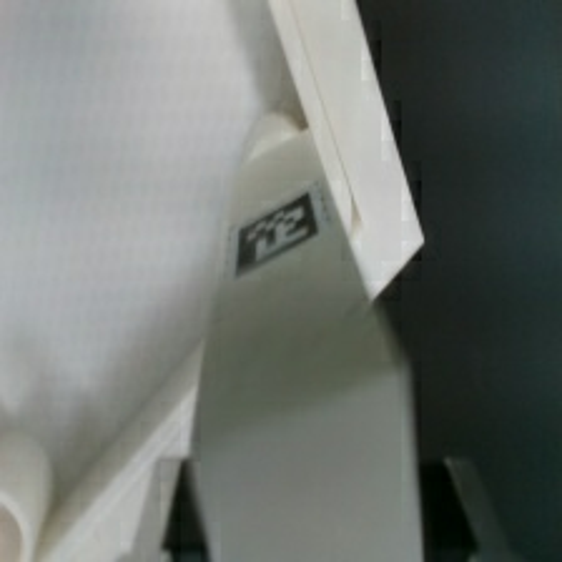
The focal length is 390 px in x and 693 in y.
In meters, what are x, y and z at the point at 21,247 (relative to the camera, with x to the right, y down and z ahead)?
(-0.125, -0.008, 0.188)

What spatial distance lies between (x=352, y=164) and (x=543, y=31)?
105 mm

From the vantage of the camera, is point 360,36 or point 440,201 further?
point 440,201

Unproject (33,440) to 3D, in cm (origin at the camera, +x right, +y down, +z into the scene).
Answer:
(-13.1, 4.8, 20.8)

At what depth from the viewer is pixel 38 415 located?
8.10 inches

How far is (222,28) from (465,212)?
0.432 feet

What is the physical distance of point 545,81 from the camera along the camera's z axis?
0.194m

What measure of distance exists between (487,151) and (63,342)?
0.718 feet

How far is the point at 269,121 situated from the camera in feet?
0.588

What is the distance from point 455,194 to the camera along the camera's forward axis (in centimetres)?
20.3

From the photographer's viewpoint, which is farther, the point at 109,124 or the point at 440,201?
the point at 440,201

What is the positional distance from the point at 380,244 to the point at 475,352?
0.089 m

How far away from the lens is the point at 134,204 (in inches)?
7.39

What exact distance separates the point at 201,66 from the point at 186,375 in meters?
0.083

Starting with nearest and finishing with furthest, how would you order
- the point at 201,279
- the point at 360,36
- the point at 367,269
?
the point at 360,36 < the point at 367,269 < the point at 201,279

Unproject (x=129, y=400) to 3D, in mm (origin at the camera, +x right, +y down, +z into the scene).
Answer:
(-81, 36, 206)

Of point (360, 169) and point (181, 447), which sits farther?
point (181, 447)

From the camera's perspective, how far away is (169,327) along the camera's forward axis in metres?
0.201

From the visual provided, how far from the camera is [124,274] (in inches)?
7.65

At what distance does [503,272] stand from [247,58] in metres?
0.150

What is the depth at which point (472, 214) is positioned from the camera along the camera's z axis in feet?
0.676

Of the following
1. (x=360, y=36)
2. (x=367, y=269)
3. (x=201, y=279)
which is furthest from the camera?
(x=201, y=279)

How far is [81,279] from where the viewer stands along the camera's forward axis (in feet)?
0.634
